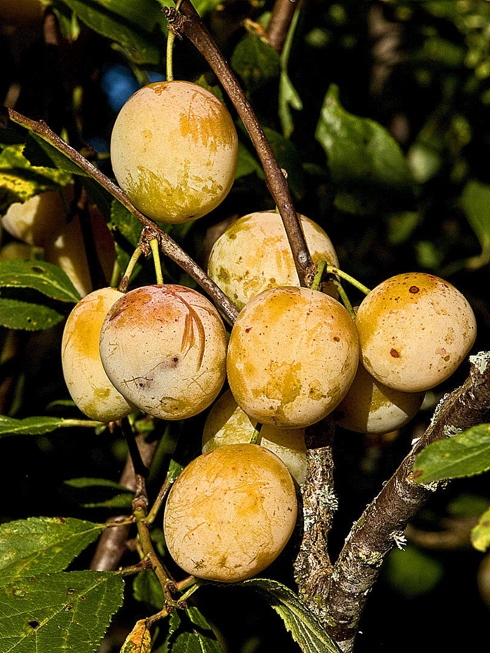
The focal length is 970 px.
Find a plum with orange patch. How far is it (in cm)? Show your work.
Pixel: (164, 349)
Opposite edges: (135, 289), (196, 413)
Size in the image = sqrt((196 - 135)^2 + (413 - 289)^2) = 138 px
Actual size ≈ 2.7 cm
Distance from the camera = focal length * actual size / size in the image = 970 * 2.7 / 138 = 19.0 cm
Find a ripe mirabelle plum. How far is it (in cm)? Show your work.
Pixel: (174, 152)
Opposite edges: (166, 82), (182, 220)
Size in the image = sqrt((182 - 166)^2 + (220 - 82)^2) = 139 px
Actual size ≈ 2.9 cm
Distance from the camera = focal length * actual size / size in the image = 970 * 2.9 / 139 = 20.2 cm
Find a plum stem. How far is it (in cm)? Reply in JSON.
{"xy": [156, 260], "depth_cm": 20.2}
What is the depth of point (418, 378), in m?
0.19
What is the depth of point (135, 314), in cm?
19.0
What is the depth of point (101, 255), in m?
0.27
